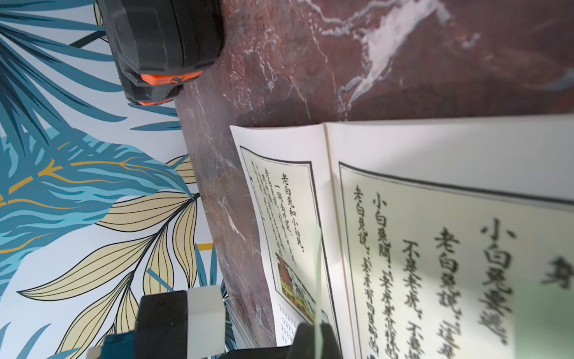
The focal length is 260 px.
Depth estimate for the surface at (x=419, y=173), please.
0.083 m
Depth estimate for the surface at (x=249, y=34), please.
0.197 m
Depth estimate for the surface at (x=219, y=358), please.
0.209 m
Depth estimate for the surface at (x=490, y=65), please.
0.070 m
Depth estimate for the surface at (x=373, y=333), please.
0.128 m
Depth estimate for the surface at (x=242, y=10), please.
0.197 m
